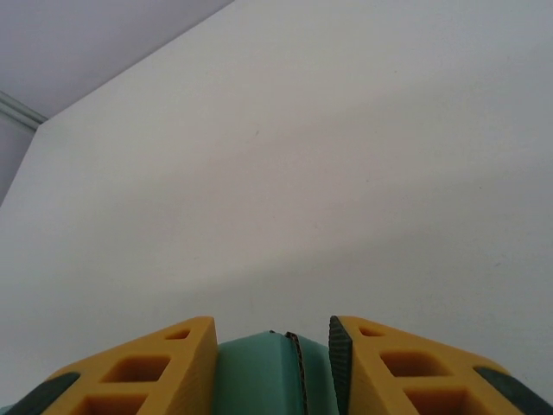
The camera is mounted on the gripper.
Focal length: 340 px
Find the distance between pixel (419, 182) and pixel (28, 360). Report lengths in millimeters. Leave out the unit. 377
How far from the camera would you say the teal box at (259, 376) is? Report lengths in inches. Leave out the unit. 3.2
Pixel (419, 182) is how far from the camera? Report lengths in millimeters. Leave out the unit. 191
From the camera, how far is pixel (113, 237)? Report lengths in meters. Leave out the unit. 0.334
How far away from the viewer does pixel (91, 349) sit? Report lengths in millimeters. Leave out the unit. 277
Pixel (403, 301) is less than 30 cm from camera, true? yep
